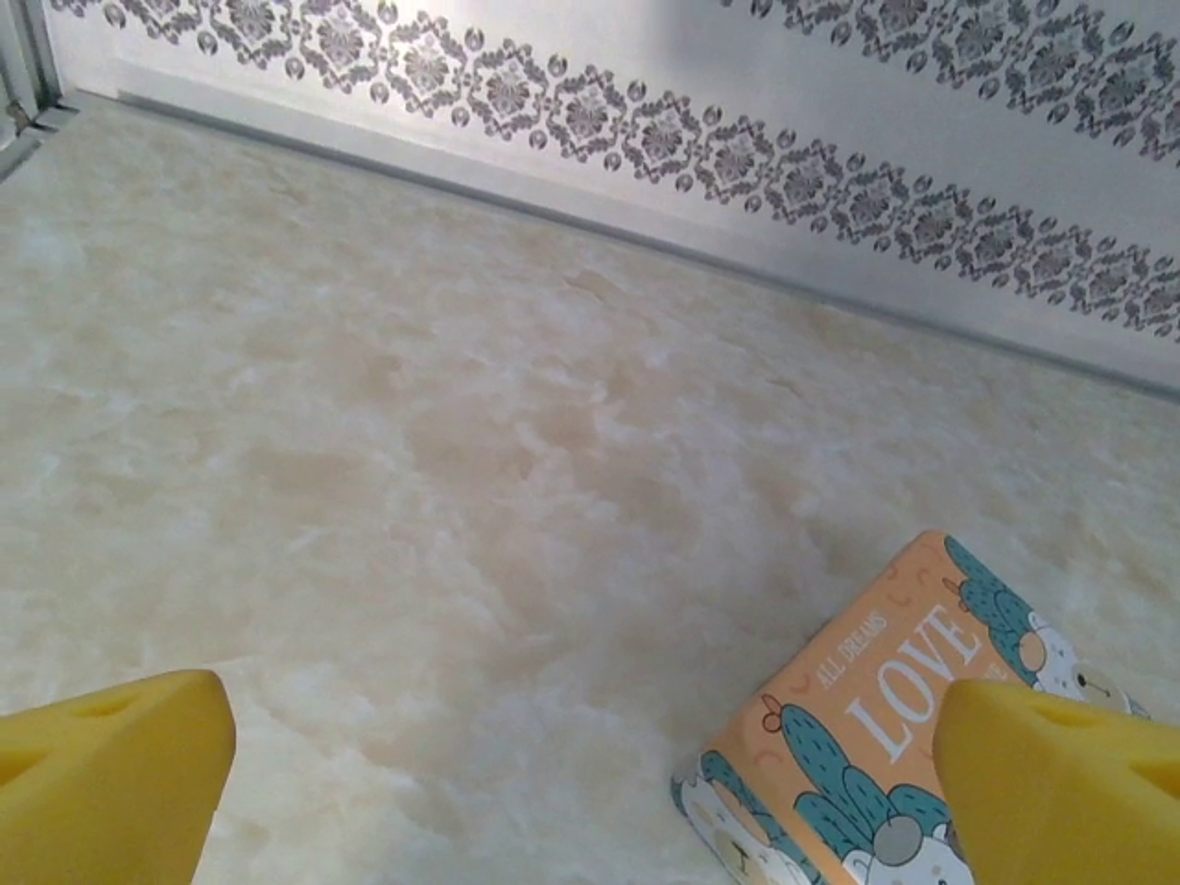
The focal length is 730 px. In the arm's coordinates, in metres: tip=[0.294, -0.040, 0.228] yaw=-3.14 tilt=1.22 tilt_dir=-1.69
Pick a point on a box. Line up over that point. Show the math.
Box: pixel (885, 719)
Going straight down, the gripper lands: below the picture
Offset right in the picture ≈ 0.167 m
Offset up in the picture ≈ 0.074 m
Picture right, in the arm's axes = (cos(yaw), sin(yaw)) = (cos(-3.14), sin(-3.14)) = (-1.000, -0.002)
Picture up, in the arm's axes = (-sin(yaw), cos(yaw)) = (0.002, -1.000)
Move = offset right × picture right + offset up × picture up = 0.167 × (-1.000, -0.002) + 0.074 × (0.002, -1.000) = (-0.167, -0.074) m
Goal = tip + move = (0.294, -0.040) + (-0.167, -0.074) = (0.127, -0.114) m
Distance to move = √((-0.167)² + (-0.074)²) = 0.183 m
Lined up to begin with (within 0.02 m)? 0.183 ≥ 0.02, so no
